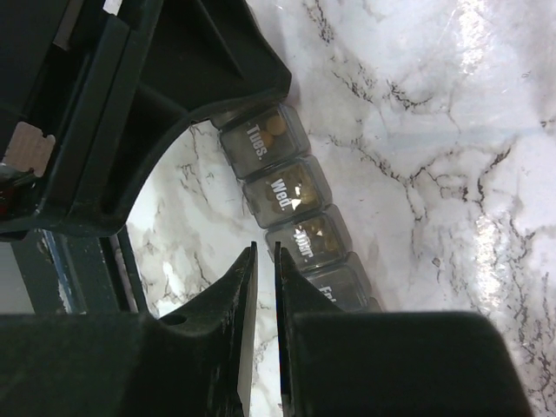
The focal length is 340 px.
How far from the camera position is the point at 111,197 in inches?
3.08

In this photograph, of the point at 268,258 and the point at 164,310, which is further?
the point at 164,310

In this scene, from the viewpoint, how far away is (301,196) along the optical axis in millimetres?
168

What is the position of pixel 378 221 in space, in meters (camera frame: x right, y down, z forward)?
(0.052, 0.006, 0.180)

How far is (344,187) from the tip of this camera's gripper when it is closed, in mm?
61

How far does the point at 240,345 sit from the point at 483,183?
131 mm

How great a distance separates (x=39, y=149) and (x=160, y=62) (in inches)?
1.93

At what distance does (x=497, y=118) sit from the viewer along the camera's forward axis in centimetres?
14.7

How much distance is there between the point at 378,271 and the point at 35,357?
6.88 inches

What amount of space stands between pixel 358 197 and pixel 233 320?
116 mm

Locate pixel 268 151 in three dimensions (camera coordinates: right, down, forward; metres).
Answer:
(-0.006, -0.029, 0.169)

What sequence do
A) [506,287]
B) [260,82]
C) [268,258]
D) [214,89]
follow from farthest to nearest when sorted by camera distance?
[268,258], [506,287], [260,82], [214,89]

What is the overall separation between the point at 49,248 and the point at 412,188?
0.31 metres

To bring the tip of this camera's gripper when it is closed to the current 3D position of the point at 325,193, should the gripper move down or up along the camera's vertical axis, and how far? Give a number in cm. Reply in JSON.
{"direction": "up", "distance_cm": 2.8}

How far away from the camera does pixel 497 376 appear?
0.099ft

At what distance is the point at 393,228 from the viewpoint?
178 millimetres

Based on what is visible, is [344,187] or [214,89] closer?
[214,89]

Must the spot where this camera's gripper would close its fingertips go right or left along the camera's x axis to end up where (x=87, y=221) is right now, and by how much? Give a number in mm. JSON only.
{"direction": "left", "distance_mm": 35}

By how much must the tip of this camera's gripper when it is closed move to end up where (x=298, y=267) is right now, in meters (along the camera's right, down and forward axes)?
(0.016, 0.010, 0.031)

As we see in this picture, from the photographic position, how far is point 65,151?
67 mm

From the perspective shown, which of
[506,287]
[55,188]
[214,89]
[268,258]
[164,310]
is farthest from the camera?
[164,310]

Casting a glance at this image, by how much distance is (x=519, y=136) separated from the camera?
0.476 ft

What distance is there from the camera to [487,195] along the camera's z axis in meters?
0.16

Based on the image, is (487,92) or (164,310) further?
(164,310)

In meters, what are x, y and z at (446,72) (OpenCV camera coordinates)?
(0.074, -0.061, 0.150)

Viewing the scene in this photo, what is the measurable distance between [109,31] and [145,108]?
1.9 cm

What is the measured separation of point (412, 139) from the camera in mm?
163
